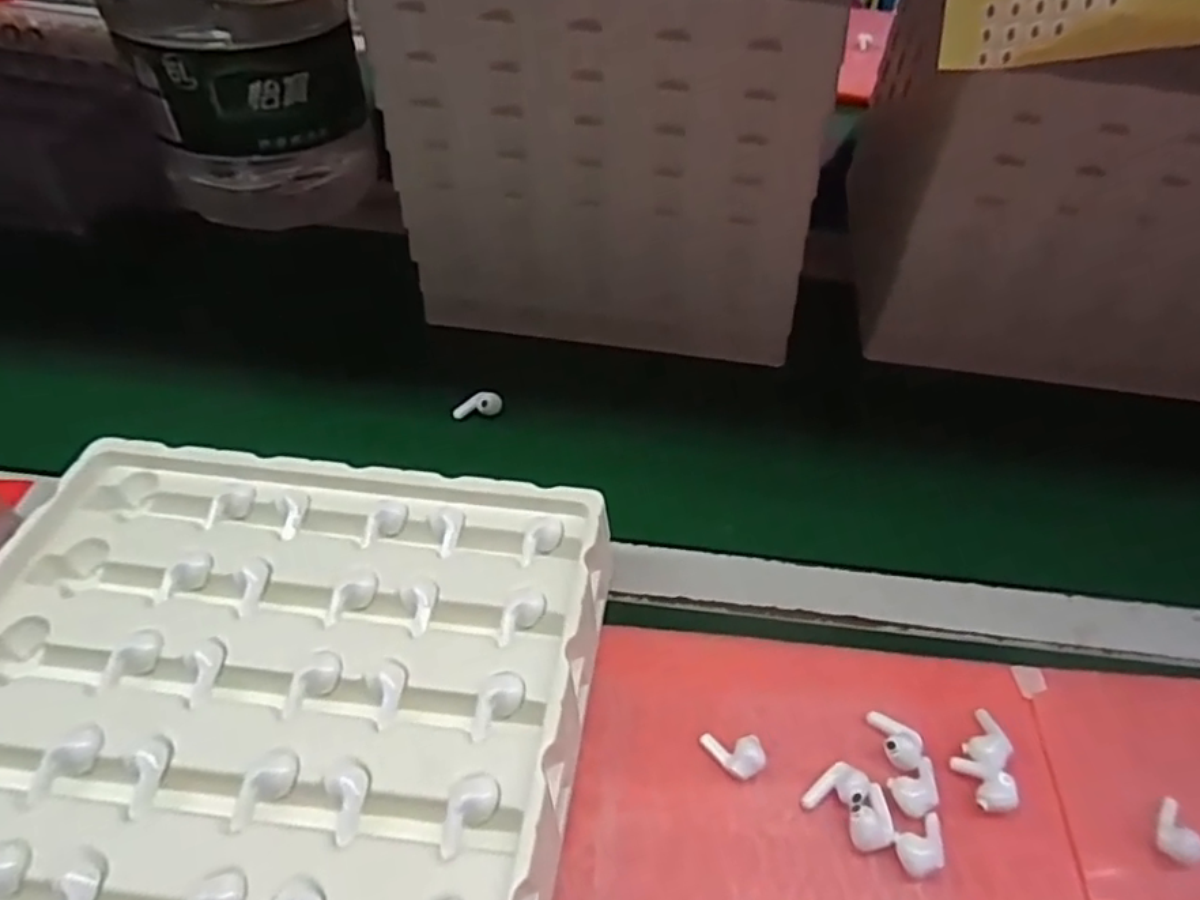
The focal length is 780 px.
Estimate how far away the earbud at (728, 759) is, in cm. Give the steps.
Endpoints: (701, 747), (763, 747)
Actual size ≈ 2.9 cm
Size in pixels = 763 − 701 = 62 px
Distance from the camera = focal length × actual size ÷ size in pixels = 780 × 2.9 ÷ 62 = 36.5 cm
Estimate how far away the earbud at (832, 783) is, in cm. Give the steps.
Endpoints: (806, 810), (855, 767)
Actual size ≈ 3.0 cm
Size in pixels = √((855 − 806)² + (810 − 767)²) = 65 px
Distance from the camera = focal length × actual size ÷ size in pixels = 780 × 3.0 ÷ 65 = 36.0 cm
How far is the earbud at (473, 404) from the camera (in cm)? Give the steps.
Endpoints: (451, 410), (503, 404)
Actual size ≈ 3.5 cm
Size in pixels = √((503 − 451)² + (410 − 404)²) = 52 px
Distance from the camera = focal length × actual size ÷ size in pixels = 780 × 3.5 ÷ 52 = 52.5 cm
